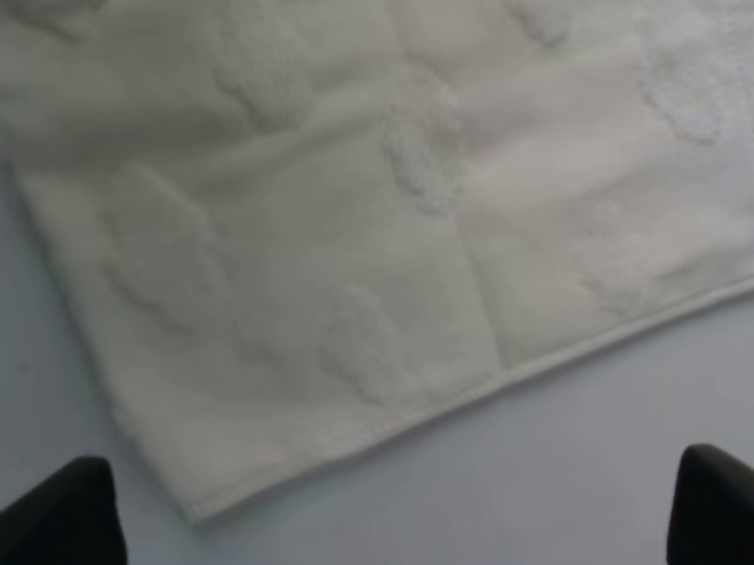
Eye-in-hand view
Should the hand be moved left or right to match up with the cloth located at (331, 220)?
Left.
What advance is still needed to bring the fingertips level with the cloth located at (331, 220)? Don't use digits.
Twelve centimetres.
